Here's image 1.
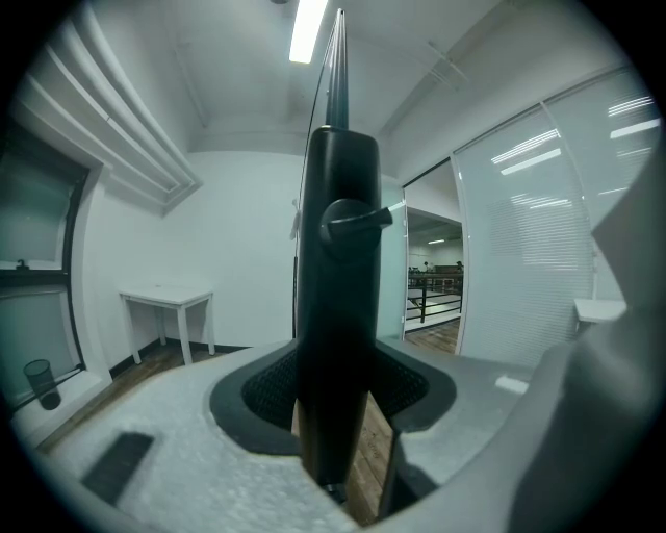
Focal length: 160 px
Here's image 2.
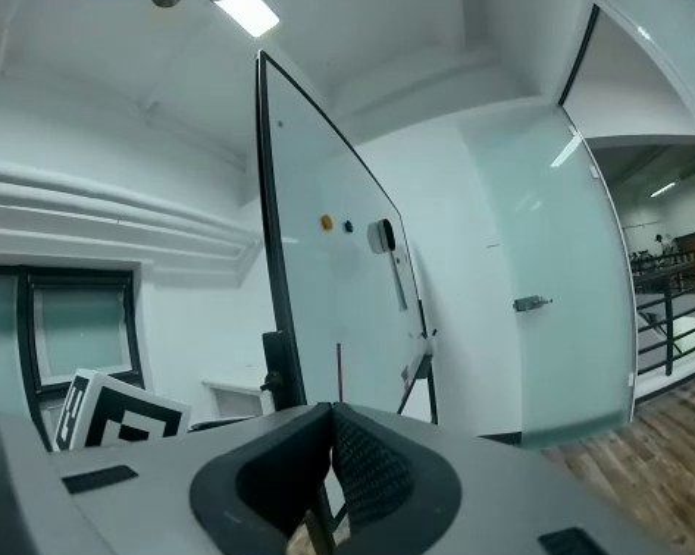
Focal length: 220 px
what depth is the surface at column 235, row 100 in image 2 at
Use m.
1.76 m
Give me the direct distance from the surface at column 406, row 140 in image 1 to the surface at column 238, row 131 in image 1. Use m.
2.55 m
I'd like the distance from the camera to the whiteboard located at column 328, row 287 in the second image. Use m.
0.36 m
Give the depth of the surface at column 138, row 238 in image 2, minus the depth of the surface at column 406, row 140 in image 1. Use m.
-0.64 m
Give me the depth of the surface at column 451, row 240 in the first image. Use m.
3.73 m
